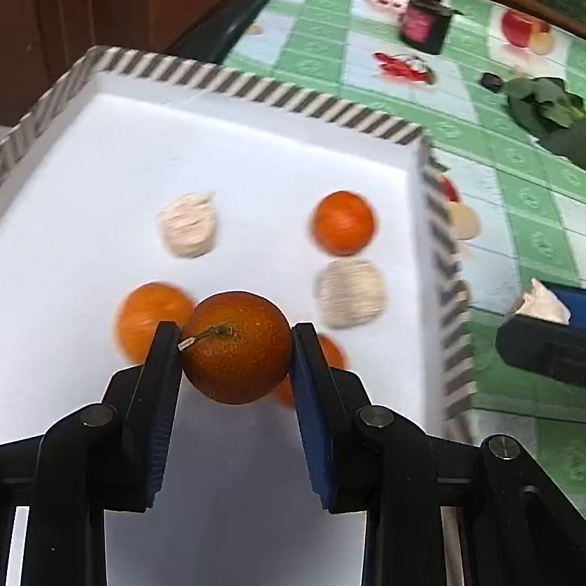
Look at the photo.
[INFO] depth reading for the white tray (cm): 12
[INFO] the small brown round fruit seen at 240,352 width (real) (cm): 3
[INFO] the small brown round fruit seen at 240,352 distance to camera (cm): 11
